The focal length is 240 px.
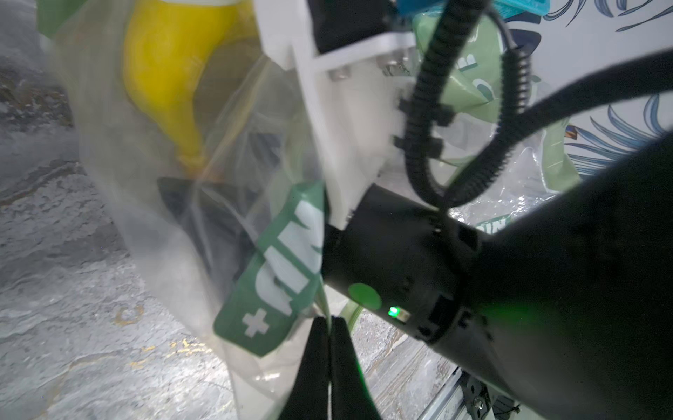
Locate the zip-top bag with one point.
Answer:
(146, 217)

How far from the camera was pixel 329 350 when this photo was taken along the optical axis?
75mm

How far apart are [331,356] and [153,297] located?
147mm

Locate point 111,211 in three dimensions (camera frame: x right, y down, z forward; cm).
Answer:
(-14.0, 0.8, 14.9)

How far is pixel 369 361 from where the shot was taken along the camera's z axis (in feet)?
0.815

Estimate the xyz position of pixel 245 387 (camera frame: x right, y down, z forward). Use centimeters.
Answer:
(-6.7, 13.8, 18.3)

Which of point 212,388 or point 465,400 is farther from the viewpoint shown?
point 465,400

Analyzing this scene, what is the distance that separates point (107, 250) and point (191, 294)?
0.057 metres

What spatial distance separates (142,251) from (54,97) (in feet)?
0.324

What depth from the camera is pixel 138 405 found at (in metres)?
0.150

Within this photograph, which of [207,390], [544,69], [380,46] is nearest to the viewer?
[380,46]

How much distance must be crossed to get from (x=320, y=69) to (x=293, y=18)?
15 millimetres

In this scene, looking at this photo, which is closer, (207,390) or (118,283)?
(118,283)

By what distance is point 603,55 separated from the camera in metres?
0.415

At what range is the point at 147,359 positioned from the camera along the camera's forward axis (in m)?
0.154

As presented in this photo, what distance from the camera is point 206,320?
17.3 centimetres

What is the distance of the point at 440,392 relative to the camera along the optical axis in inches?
12.06

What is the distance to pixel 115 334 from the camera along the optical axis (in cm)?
14.7
